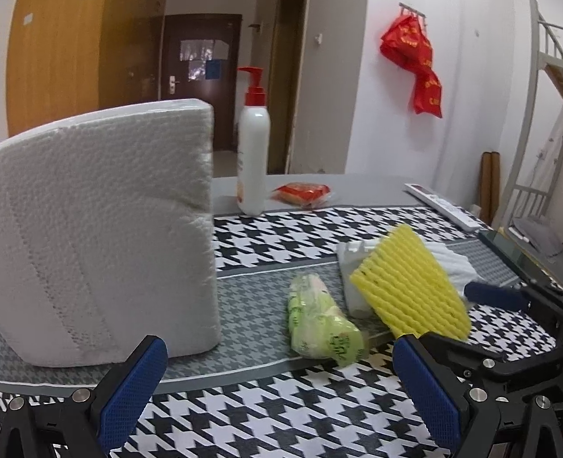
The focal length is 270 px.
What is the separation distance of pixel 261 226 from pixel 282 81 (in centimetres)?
259.7

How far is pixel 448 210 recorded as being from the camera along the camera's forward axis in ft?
1.44

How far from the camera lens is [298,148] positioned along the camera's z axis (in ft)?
6.65

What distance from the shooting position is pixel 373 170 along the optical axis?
1.50 metres

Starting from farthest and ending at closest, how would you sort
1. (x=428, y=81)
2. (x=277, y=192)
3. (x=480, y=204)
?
(x=480, y=204), (x=428, y=81), (x=277, y=192)

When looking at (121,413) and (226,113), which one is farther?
(226,113)

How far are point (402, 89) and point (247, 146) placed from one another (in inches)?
54.61

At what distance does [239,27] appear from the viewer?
2912 millimetres

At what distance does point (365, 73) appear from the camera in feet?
3.89

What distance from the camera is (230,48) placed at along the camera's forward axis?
9.968ft

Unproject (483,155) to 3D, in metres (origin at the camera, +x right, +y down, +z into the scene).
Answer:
(1.661, -0.657, 1.729)

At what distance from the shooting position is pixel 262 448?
11.9 centimetres

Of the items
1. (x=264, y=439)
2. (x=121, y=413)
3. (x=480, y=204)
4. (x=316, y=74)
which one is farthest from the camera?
(x=480, y=204)

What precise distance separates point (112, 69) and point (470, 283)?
66.53 inches

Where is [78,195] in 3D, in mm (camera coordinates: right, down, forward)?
(-90, -17, 96)

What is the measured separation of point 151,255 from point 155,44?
11.370ft

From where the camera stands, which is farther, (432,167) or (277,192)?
(432,167)

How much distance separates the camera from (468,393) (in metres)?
0.06

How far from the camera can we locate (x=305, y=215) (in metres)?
0.38

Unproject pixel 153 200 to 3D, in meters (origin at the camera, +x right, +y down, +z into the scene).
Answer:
(-0.058, -0.014, 0.113)

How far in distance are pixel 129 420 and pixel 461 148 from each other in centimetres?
218.2

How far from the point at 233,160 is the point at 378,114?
2.29 metres

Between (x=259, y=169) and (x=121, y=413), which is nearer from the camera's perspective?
(x=121, y=413)
